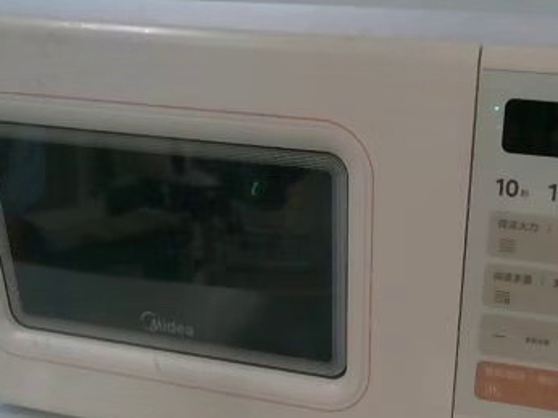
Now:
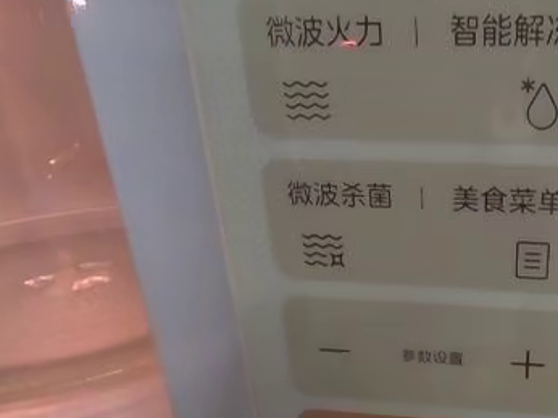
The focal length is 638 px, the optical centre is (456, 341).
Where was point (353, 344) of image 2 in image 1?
[507, 334]
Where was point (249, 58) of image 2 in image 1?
[490, 230]
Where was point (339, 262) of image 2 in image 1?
[507, 301]
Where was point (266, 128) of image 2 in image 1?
[491, 253]
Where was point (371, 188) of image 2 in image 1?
[524, 276]
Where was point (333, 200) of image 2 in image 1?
[510, 279]
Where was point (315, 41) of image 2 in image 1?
[514, 227]
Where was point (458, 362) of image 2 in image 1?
[547, 344]
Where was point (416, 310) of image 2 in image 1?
[534, 322]
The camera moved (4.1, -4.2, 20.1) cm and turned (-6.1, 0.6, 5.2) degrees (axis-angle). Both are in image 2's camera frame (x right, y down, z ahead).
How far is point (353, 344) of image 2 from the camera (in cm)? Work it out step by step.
Match in image 1: (507, 334)
Lens distortion: small
Without the rotation = (507, 334) rotated by (6.1, -0.6, -5.2) degrees = (497, 262)
Parallax in x = 497 − 353 = 144 px
Pixels from centre = 497 − 456 = 41 px
Depth = (focal length × move right − pixels from centre × move ahead) / parallax = (638 × 4.1 − 41 × 20.1) / 144 = (2615.8 − 824.1) / 144 = 1791.7 / 144 = 12.4 cm
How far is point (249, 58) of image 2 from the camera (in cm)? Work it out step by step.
Match in image 1: (490, 230)
Lens distortion: small
Without the rotation = (490, 230) rotated by (6.1, -0.6, -5.2) degrees = (470, 156)
Parallax in x = 470 − 249 = 221 px
Pixels from centre = 470 − 456 = 14 px
Depth = (focal length × move right − pixels from centre × move ahead) / parallax = (638 × 4.1 − 14 × 20.1) / 221 = (2615.8 − 281.4) / 221 = 2334.4 / 221 = 10.6 cm
